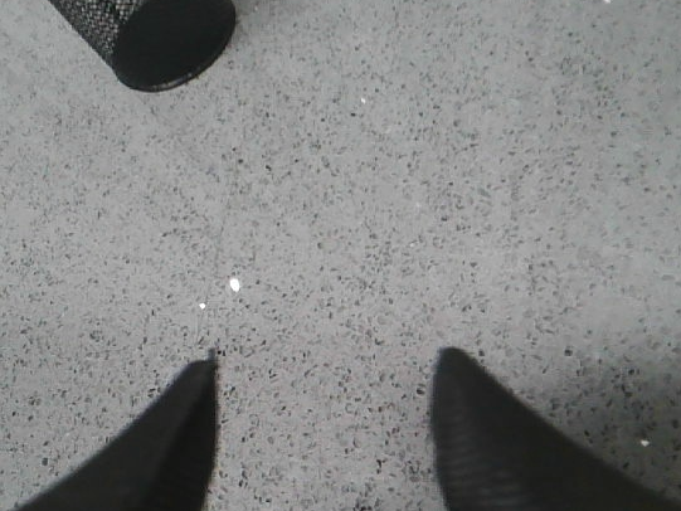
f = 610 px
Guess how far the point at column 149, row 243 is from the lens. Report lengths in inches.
~12.2 inches

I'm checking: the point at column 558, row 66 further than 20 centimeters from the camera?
yep

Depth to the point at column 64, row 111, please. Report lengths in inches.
~14.7 inches

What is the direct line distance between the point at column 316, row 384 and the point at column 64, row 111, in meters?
~0.244 meters

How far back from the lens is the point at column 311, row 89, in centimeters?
~32.1 centimeters

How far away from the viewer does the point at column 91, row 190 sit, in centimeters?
~33.8 centimeters

